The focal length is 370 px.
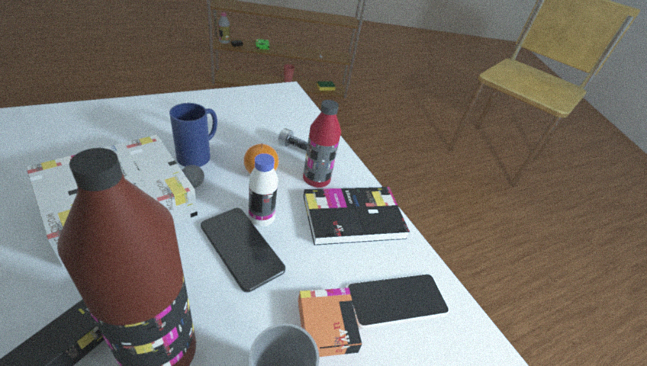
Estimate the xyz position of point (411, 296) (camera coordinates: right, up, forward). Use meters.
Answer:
(0.137, -0.177, 0.569)

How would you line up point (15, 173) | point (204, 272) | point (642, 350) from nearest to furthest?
point (204, 272)
point (15, 173)
point (642, 350)

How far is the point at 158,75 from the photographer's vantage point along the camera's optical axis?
7.421 feet

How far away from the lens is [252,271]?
1.842 feet

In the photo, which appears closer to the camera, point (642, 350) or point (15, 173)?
point (15, 173)

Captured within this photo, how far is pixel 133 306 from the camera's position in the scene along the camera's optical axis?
0.32m

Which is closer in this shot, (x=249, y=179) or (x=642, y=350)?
(x=249, y=179)

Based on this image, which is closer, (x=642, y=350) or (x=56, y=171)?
(x=56, y=171)

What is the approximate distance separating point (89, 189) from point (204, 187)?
17.08 inches

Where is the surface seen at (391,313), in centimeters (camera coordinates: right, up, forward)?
(10.1, -19.3, 54.2)

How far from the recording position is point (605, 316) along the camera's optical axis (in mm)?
1420

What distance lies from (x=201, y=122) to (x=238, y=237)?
22.6cm

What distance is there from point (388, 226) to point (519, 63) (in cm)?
182.4

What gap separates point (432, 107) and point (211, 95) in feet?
6.16

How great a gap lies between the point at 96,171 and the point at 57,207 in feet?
1.18

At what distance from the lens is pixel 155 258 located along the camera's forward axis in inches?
11.75

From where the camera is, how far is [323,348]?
0.47 meters

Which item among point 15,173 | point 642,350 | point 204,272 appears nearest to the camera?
point 204,272

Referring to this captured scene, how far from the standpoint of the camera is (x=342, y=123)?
2.17 m

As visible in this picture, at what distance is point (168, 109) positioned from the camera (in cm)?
85.8

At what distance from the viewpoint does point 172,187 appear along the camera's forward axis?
1.933ft

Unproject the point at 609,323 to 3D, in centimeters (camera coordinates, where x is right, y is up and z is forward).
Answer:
(108.7, -53.5, 139.6)

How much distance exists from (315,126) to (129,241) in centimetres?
42.4
